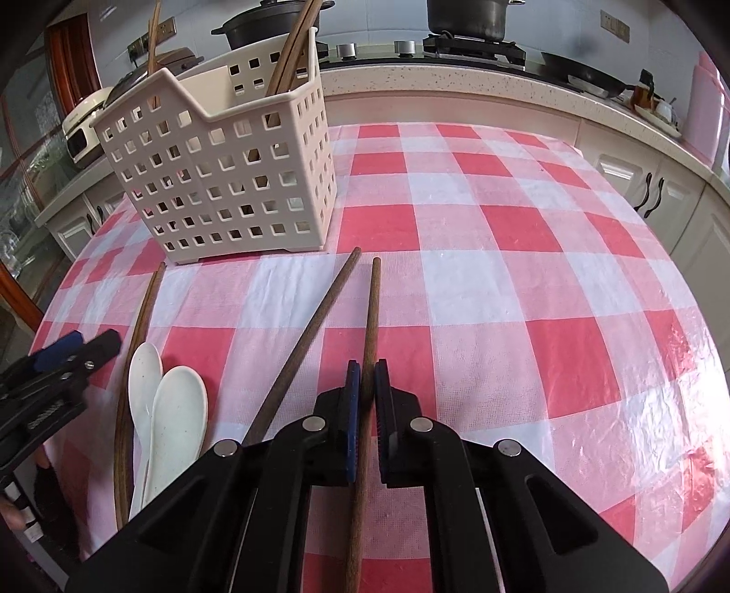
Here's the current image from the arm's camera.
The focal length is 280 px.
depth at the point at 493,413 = 11.4 cm
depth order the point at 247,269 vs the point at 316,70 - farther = the point at 247,269
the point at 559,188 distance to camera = 23.0 cm
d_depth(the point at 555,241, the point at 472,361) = 4.8 cm
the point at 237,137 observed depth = 11.9 cm
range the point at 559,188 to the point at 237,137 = 29.6 cm
